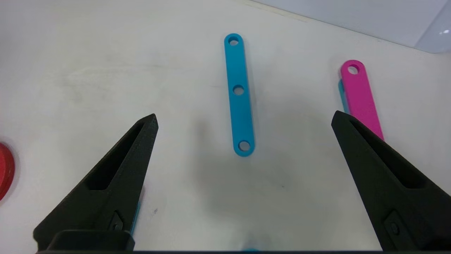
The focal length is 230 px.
Prompt: How wide does the blue strip at pixel <235, 58> measure? A rough figure will do.
Response: 17 mm

Prompt: What depth does the camera see the pink strip at pixel <356, 83> at? A rough figure will do.
Response: 191 mm

Prompt: Give the depth of the blue strip at pixel <235, 58> relative to the camera. A rough figure will do.
Response: 209 mm

